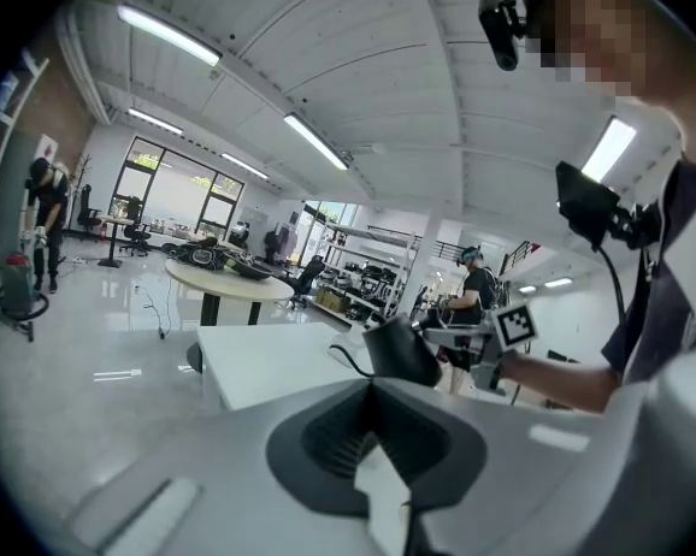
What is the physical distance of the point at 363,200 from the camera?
4052 millimetres

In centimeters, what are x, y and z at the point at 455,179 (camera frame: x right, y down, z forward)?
(139.1, -132.6, 200.5)

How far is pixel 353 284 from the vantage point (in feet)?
11.60

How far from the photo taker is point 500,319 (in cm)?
21.7

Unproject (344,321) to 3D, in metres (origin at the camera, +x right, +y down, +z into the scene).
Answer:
(-0.064, 0.850, 3.439)

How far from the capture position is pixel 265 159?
11.303 feet

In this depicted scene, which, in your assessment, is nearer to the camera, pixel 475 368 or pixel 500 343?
pixel 500 343

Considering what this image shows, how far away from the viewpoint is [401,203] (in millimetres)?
3498

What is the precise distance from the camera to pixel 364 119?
183.1 centimetres

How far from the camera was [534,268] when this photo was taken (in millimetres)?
2925

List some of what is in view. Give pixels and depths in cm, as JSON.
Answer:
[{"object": "kettle", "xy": [401, 350], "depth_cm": 30.8}]

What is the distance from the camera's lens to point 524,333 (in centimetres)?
19.1

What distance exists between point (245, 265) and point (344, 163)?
6.866ft

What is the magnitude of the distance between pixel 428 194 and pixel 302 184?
303.1 centimetres

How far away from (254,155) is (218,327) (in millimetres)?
4143

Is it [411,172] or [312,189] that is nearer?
[411,172]

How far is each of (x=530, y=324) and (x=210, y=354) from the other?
2.247 feet

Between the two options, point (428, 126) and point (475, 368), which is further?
point (428, 126)
